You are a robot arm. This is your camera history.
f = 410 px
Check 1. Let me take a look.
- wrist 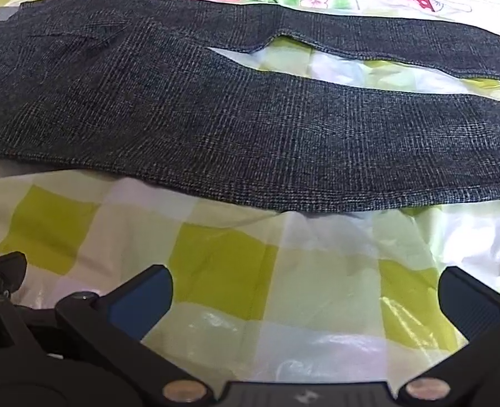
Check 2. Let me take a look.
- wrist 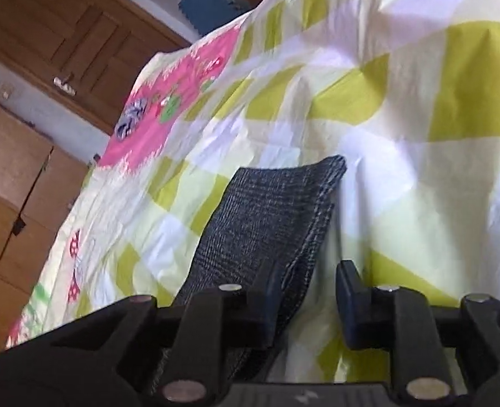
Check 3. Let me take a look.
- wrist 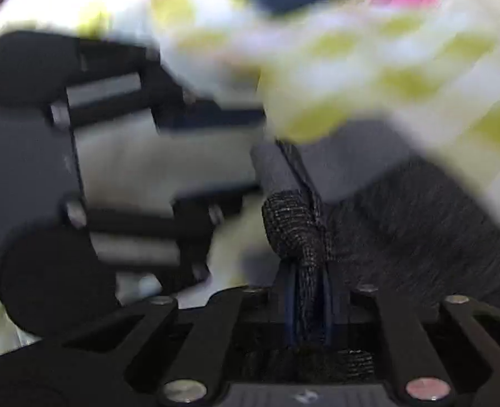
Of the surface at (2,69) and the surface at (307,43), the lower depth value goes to the surface at (2,69).
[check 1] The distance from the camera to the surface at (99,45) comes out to 375 mm.
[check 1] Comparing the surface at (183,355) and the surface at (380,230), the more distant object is the surface at (380,230).
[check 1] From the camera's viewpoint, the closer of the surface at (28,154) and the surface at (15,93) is the surface at (28,154).
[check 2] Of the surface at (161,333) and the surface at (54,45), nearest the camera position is the surface at (161,333).
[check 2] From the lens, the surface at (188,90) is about 734 mm away.
